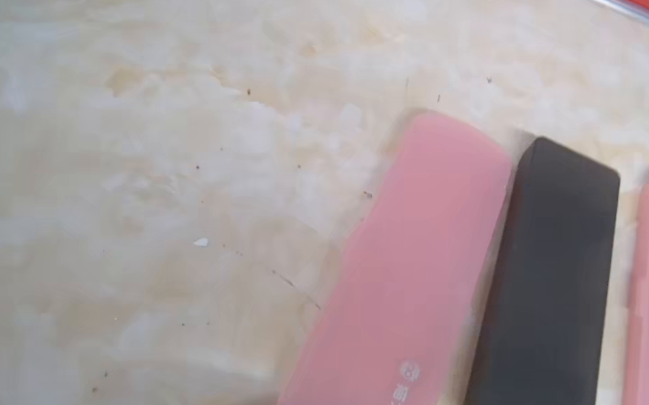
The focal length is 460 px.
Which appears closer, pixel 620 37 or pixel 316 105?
pixel 316 105

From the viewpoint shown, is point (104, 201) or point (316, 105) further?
point (316, 105)

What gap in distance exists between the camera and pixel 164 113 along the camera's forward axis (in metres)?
0.310

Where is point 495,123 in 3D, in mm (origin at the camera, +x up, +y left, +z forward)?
(54, -126, 325)

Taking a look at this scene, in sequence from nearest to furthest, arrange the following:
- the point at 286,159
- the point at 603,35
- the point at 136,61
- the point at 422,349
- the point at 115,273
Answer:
the point at 422,349 → the point at 115,273 → the point at 286,159 → the point at 136,61 → the point at 603,35

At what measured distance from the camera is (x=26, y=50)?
0.324m

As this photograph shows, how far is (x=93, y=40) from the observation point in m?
0.331

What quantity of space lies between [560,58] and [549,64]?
0.57 inches

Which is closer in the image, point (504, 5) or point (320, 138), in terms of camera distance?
point (320, 138)

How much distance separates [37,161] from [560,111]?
334mm

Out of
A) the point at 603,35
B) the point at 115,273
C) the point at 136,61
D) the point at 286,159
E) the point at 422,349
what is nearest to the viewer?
the point at 422,349

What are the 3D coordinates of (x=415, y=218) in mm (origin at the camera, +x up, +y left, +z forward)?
(-9, -55, 268)

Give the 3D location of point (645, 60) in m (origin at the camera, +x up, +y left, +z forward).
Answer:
(0.119, -0.279, 0.367)

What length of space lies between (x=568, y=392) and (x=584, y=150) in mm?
182

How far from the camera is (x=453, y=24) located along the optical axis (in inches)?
14.36

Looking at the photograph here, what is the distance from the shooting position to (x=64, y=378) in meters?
0.239

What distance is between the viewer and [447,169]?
0.934 ft

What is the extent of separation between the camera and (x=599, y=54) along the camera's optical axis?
365 mm

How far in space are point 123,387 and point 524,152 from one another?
10.37 inches

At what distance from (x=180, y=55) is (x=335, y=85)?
3.76 inches

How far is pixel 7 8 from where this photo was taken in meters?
0.336

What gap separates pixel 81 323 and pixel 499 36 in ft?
1.093

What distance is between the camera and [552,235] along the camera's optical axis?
0.256 m
